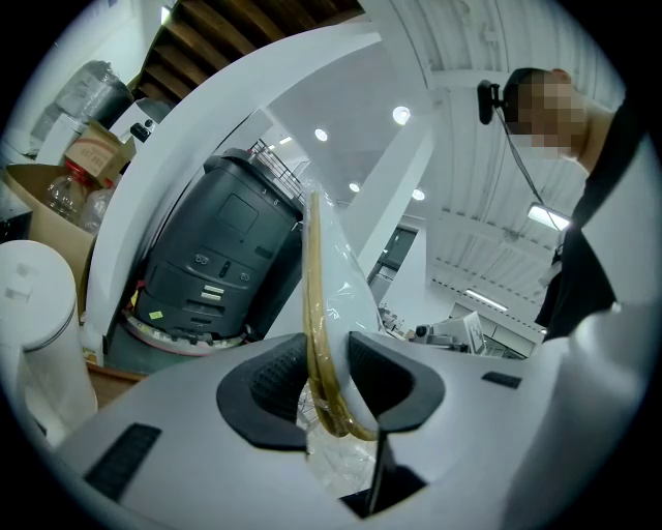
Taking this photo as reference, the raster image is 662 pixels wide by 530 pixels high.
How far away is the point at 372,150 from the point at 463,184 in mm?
2258

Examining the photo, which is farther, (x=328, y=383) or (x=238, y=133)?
(x=238, y=133)

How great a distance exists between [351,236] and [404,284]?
5113 millimetres

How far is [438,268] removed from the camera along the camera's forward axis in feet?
13.330

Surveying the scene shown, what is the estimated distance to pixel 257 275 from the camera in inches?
31.18

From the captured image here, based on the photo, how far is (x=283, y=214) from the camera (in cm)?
78.0

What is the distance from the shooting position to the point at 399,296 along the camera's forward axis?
5058mm

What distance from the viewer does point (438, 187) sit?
1903 mm

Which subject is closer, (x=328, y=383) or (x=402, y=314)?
(x=328, y=383)

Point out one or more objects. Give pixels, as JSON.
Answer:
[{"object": "slipper pack", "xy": [328, 278]}]

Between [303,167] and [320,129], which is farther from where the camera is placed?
[303,167]

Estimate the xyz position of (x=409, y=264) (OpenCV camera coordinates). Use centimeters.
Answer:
(292.5, 12.7, 533.4)

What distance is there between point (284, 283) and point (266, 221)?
51.7 cm

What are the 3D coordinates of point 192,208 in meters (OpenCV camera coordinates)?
(-0.552, -0.213, 0.496)

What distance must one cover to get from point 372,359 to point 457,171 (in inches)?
94.22

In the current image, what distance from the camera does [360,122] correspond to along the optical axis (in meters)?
2.501

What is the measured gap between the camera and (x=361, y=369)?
0.087 metres

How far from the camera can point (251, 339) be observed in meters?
0.980
